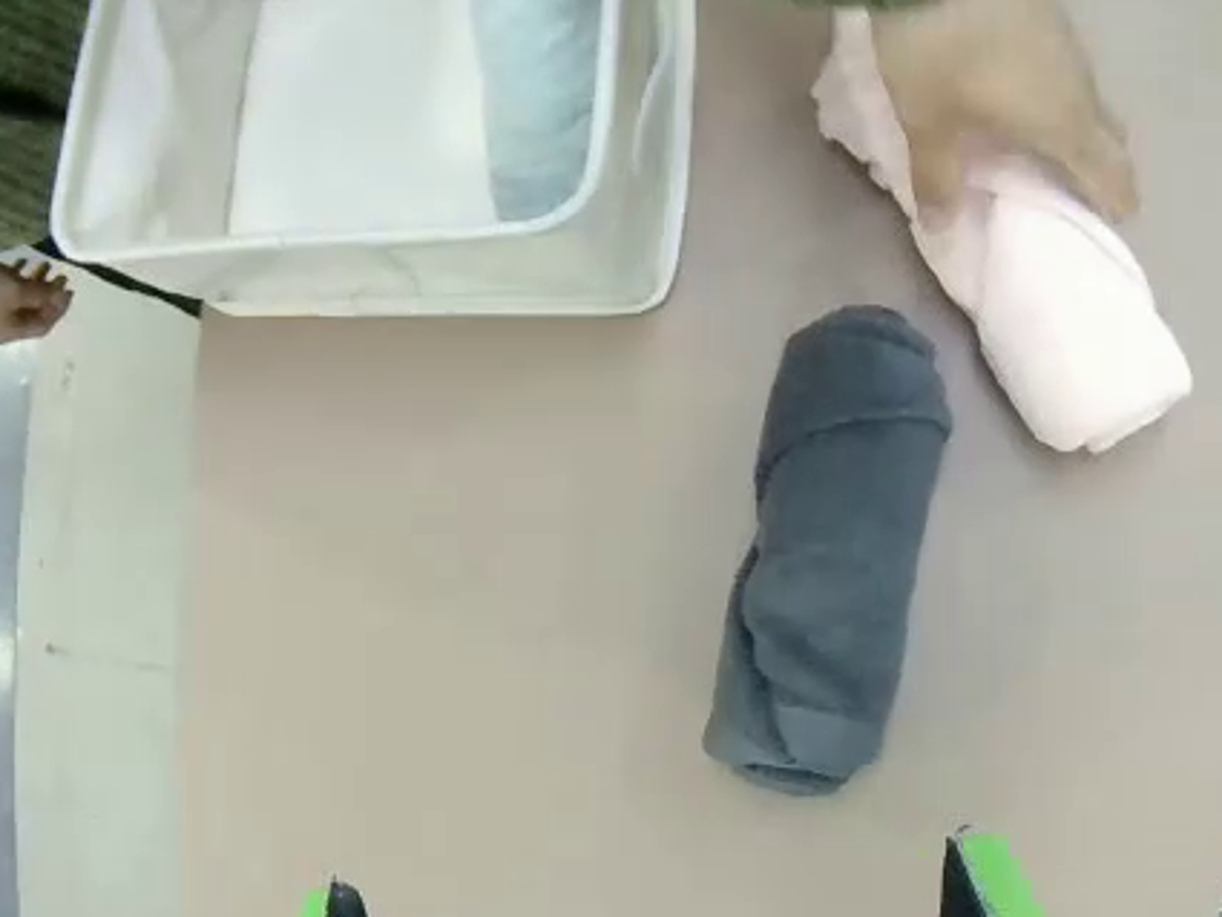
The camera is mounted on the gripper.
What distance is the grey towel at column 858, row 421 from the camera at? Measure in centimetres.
41.1 centimetres
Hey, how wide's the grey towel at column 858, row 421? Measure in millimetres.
69 millimetres
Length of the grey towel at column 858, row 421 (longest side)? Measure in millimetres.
208 millimetres
